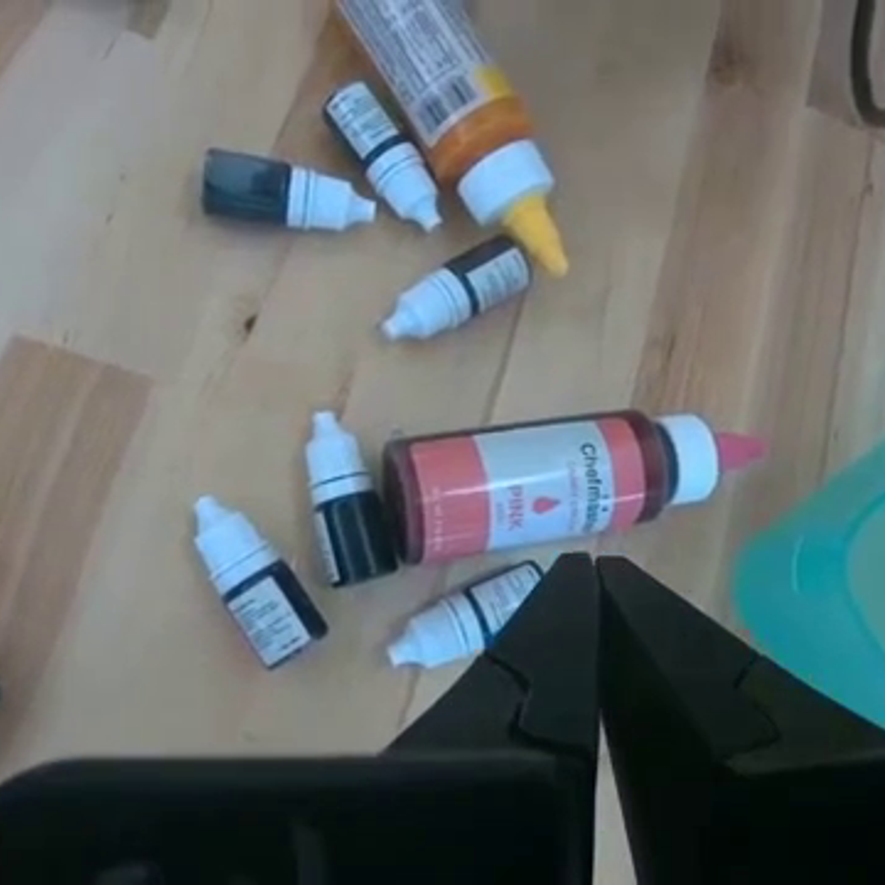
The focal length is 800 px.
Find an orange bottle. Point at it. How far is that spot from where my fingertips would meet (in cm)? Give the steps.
Where the fingertips would meet: at (593, 584), depth: about 10.9 cm
Orange bottle: at (456, 121), depth: about 23.5 cm
Forward = object depth - fingertip depth = 23.5 - 10.9 = 12.6 cm
Right of the fingertips: about -2.8 cm
Down from the fingertips: about -11.5 cm
Distance = sqrt(forward^2 + right^2 + down^2) = sqrt(12.6^2 + (-2.8)^2 + (-11.5)^2) = 17.3 cm
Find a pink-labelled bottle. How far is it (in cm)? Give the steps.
Position in the image: (581, 475)
Edge pixels: (566, 415), (583, 534)
Span in pixels = sqrt((583 - 566)^2 + (534 - 415)^2) = 120 px
Real span: about 3.4 cm
Distance = focal length * real span / span in pixels = 800 * 3.4 / 120 = 22.7 cm
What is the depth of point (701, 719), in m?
0.063
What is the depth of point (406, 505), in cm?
20.7
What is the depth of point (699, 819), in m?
0.063
